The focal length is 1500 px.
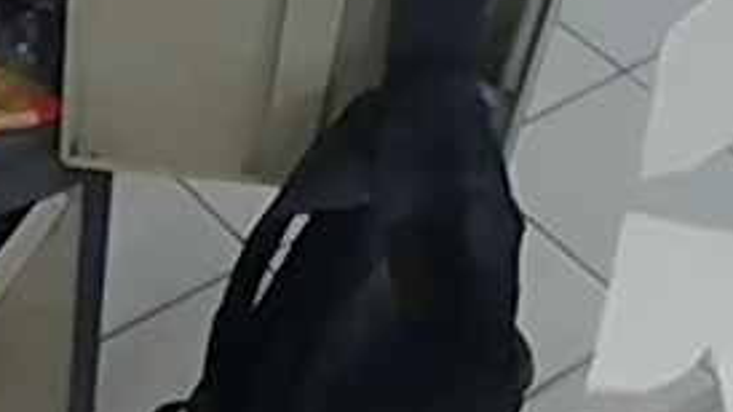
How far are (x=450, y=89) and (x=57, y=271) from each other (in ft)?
1.014

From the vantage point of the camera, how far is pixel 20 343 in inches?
40.40

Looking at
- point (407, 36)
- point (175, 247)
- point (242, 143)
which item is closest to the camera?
point (407, 36)

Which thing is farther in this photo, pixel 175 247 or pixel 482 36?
pixel 175 247

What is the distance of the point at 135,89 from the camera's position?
1016 millimetres

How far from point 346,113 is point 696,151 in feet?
1.798

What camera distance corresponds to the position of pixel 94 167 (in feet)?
3.437

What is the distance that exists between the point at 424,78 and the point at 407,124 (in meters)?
0.033

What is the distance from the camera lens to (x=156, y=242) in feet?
4.377

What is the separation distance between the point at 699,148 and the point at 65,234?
2.323 feet

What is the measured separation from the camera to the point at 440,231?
1.021 m

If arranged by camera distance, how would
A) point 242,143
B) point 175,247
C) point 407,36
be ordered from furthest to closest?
point 175,247 > point 242,143 > point 407,36

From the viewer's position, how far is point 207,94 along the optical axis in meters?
1.050

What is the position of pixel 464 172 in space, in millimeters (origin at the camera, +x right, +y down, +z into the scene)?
(65, -23, 1018)

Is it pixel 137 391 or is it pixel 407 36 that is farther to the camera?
pixel 137 391

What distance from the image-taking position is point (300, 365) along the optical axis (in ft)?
3.530

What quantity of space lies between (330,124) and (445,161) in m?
0.085

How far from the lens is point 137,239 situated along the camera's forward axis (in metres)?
1.317

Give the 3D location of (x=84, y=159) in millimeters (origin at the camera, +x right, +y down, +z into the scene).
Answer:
(-197, -32, 1036)

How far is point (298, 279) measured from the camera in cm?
106.3

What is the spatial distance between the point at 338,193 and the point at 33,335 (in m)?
0.249

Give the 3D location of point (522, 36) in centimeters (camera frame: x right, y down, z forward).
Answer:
(10.1, -11.0, 98.5)
